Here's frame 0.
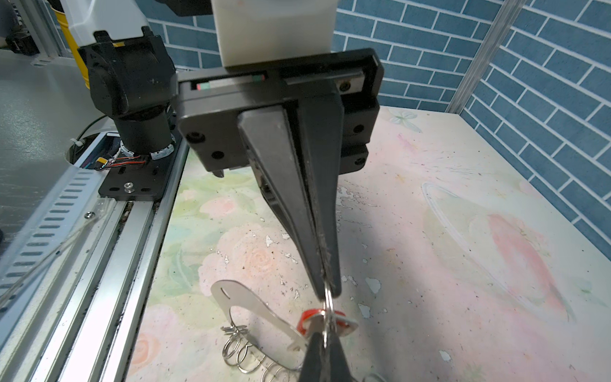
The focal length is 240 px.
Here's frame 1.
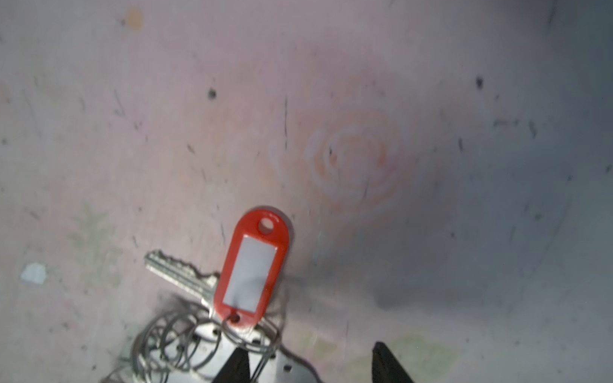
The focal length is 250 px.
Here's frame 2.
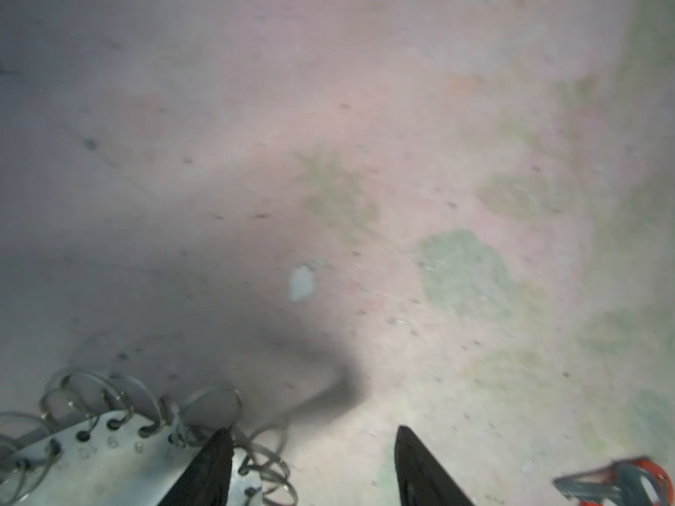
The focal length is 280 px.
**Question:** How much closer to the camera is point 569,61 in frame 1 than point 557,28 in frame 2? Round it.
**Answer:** 2 centimetres.

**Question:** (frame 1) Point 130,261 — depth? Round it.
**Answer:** 11 centimetres.

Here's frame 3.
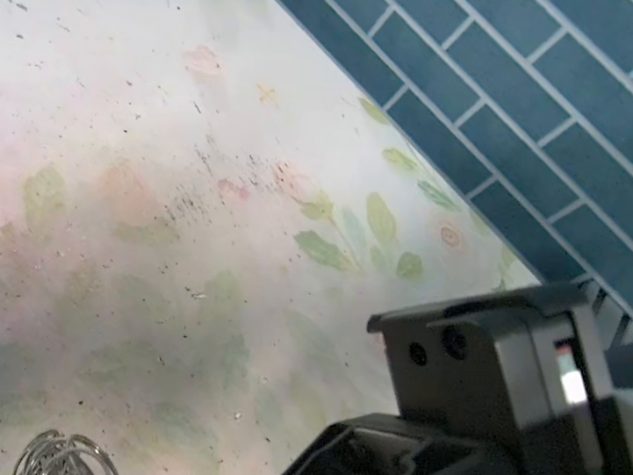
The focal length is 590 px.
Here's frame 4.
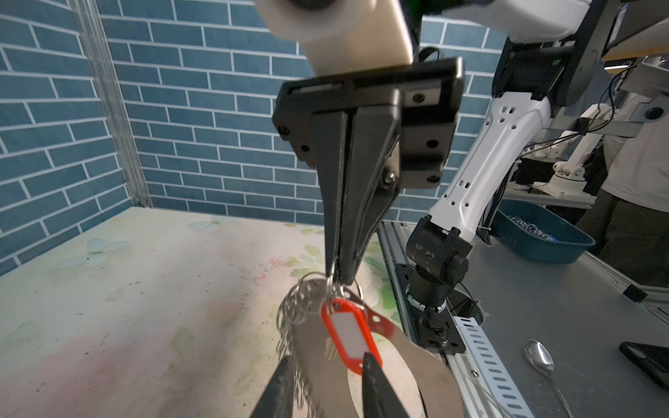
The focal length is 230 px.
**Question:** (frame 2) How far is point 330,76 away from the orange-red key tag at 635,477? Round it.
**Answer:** 23 centimetres.

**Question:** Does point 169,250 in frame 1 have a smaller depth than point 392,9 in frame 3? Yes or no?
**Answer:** Yes.

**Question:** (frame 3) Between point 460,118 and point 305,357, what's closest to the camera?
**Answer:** Point 305,357.

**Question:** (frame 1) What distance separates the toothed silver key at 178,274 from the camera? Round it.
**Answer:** 11 centimetres.

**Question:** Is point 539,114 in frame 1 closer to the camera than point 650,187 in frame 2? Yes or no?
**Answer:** Yes.

